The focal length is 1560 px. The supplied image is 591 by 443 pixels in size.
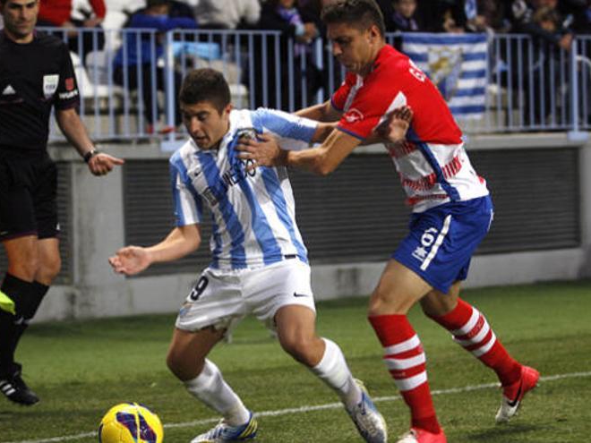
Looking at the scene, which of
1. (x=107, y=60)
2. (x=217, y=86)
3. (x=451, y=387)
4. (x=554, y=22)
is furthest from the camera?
(x=554, y=22)

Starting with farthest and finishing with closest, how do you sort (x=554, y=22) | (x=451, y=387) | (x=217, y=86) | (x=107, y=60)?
(x=554, y=22), (x=107, y=60), (x=451, y=387), (x=217, y=86)

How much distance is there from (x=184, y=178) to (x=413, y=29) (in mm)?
8959

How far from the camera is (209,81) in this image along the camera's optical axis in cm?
692

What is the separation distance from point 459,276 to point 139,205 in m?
7.12

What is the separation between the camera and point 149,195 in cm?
1427

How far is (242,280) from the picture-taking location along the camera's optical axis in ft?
23.2

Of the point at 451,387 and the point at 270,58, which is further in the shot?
the point at 270,58

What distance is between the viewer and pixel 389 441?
740 cm

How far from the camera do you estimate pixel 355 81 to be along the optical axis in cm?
757

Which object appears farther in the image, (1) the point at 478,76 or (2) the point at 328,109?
(1) the point at 478,76

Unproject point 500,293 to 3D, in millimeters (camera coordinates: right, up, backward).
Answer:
(2043, -715, -15581)

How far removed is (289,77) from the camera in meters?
14.9

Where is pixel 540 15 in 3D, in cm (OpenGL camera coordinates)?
(264, 222, -1683)

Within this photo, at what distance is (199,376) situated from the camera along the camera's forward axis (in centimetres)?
719

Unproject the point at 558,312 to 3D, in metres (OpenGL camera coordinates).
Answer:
(2.31, -0.80, -13.72)

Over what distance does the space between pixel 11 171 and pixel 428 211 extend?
2.99m

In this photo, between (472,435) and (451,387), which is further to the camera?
(451,387)

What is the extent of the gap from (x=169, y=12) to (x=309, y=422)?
301 inches

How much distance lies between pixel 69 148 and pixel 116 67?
1.05m

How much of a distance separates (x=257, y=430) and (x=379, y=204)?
8.15 m

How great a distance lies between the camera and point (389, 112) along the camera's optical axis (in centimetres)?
695

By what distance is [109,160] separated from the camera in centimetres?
888
